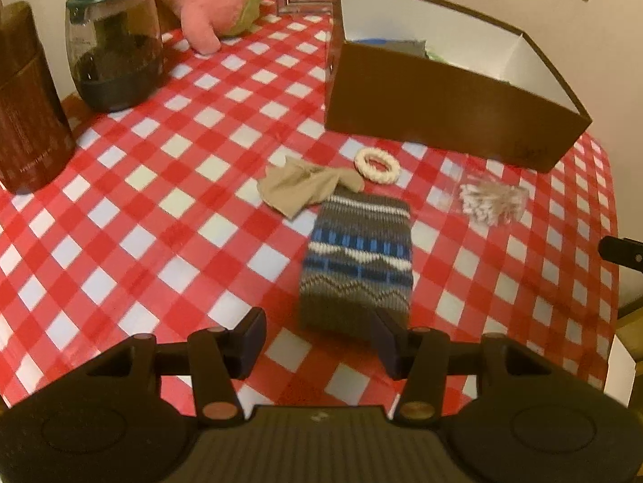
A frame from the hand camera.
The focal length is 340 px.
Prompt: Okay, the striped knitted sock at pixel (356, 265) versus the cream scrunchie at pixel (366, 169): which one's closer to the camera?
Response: the striped knitted sock

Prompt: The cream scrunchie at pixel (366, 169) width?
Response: approx. 5.0 cm

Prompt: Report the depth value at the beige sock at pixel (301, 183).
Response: approx. 30.9 cm

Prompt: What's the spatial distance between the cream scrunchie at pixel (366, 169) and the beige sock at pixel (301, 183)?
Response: approx. 7.4 cm

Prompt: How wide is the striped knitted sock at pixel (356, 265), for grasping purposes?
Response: approx. 9.3 cm

